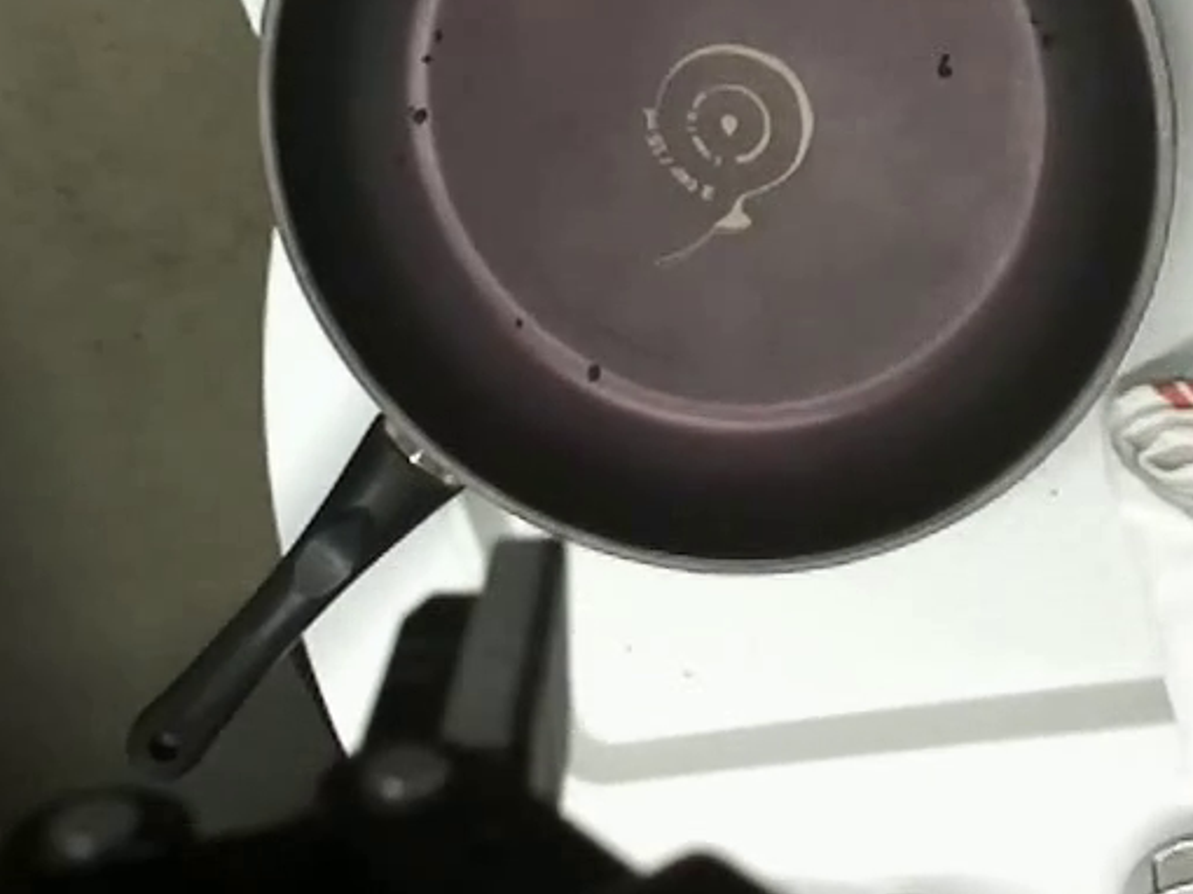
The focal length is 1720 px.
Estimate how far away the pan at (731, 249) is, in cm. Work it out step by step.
Physical size ≈ 31.1 cm
Opposite edges: (269, 185), (1122, 347)
Apparent size = √((1122 - 269)² + (347 - 185)²) = 868 px
Depth = focal length · physical size / apparent size = 1720 · 31.1 / 868 = 61.6 cm
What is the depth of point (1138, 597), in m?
0.67
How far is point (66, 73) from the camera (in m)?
1.51
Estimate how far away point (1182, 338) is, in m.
0.62
